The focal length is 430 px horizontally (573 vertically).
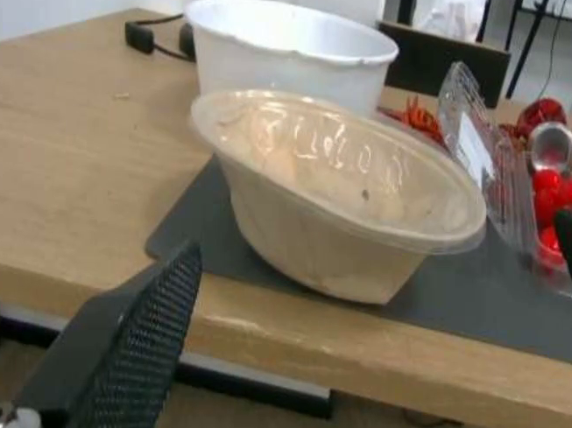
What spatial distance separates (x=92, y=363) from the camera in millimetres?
77

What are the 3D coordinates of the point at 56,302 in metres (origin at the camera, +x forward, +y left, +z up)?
(0.261, 0.130, -0.038)

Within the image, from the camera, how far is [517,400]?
21.9cm

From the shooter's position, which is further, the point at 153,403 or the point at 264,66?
the point at 264,66

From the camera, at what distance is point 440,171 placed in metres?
0.280

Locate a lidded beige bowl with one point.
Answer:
(329,187)

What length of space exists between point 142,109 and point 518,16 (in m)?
2.497

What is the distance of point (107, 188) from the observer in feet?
1.110

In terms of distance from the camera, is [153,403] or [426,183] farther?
[426,183]

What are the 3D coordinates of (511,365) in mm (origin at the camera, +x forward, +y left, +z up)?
(237, -133, -67)

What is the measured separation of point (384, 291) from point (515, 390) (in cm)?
8.2

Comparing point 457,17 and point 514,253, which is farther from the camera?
point 457,17

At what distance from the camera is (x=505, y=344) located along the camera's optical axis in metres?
0.249

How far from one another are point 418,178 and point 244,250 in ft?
0.411

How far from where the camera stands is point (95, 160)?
370 millimetres

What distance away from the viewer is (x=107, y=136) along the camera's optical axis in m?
0.408

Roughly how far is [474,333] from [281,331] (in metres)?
0.119

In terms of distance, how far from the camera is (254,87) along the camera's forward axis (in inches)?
14.26
